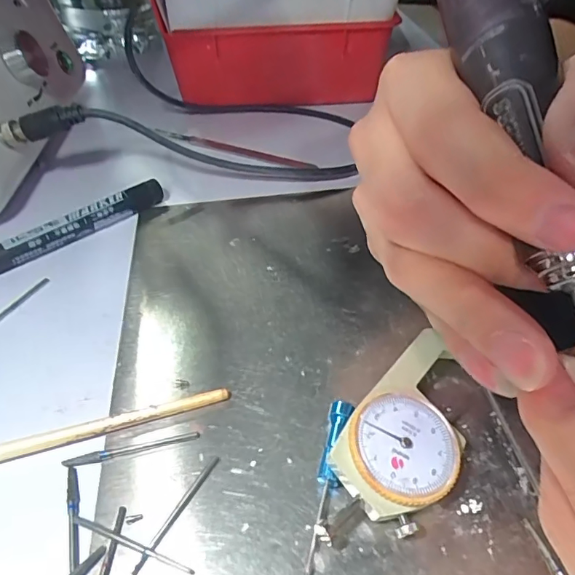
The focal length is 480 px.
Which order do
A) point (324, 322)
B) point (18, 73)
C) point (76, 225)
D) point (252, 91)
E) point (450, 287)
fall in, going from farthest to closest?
point (252, 91) > point (18, 73) > point (76, 225) > point (324, 322) > point (450, 287)

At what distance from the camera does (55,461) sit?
0.178m

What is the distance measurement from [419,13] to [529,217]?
43.4 cm

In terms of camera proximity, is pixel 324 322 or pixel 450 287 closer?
pixel 450 287

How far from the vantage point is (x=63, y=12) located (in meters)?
0.480

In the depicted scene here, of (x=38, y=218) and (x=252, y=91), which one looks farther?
(x=252, y=91)

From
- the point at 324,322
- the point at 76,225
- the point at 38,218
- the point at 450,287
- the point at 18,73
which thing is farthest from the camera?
the point at 38,218

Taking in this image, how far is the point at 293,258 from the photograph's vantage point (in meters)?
0.260

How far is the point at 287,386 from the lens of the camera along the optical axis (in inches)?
7.89

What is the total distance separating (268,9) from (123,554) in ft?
1.163

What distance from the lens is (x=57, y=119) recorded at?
0.278 m

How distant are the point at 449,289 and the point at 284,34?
0.948 feet

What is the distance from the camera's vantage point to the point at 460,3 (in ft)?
0.481

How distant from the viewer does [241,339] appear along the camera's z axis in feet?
0.722

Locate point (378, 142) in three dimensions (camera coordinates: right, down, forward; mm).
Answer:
(31, -49, 162)

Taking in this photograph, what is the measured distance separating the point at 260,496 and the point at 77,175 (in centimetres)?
26.6

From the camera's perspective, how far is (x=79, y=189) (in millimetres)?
342

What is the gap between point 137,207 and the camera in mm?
291

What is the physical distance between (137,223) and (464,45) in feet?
0.673

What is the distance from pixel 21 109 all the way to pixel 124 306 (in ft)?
0.569

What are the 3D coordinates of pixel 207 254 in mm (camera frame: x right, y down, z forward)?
(-44, -18, 264)

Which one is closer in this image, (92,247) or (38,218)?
(92,247)

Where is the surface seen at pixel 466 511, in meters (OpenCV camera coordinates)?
(0.060, 0.075, 0.162)
